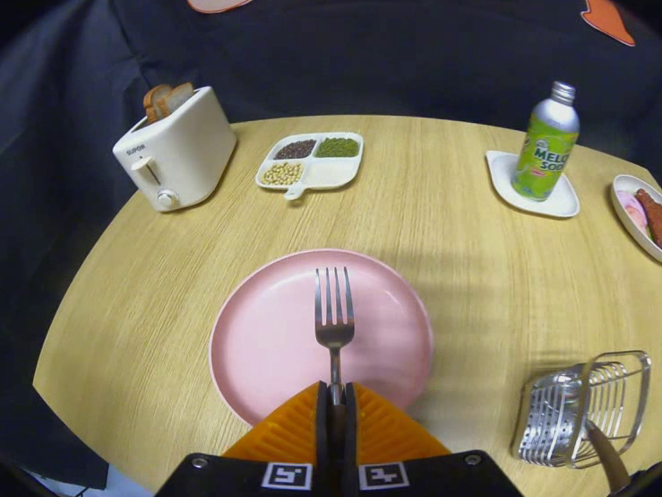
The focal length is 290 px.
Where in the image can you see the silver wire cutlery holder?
(584, 412)

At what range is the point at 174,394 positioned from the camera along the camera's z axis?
0.779 ft

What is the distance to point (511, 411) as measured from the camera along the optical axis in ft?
0.59

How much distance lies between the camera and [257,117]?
2.402 ft

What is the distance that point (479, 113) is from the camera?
1.686ft

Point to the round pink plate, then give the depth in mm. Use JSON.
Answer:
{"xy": [258, 344], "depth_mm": 256}

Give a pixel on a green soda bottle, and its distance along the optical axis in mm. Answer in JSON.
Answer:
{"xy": [547, 147], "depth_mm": 249}

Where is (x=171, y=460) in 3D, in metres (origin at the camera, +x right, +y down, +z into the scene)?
(-0.167, 0.242, 0.185)

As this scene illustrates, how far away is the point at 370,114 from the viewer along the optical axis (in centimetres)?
62.1

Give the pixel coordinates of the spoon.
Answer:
(606, 457)

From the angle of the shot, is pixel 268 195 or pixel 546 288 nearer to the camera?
pixel 546 288

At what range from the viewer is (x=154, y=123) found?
1.078 feet

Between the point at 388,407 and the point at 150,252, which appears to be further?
the point at 150,252

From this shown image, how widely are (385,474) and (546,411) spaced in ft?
0.65

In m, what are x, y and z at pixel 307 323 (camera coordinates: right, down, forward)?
(-0.022, 0.080, 0.266)

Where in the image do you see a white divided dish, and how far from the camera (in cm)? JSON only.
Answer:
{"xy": [311, 161], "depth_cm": 41.9}

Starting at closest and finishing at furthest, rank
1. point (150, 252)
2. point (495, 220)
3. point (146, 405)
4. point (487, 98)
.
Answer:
point (146, 405) → point (495, 220) → point (150, 252) → point (487, 98)

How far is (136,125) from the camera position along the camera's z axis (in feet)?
1.21

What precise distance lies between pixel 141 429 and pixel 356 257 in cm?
32.6

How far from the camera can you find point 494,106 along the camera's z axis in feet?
1.58

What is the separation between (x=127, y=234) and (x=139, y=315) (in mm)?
201

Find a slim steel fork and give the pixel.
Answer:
(333, 319)
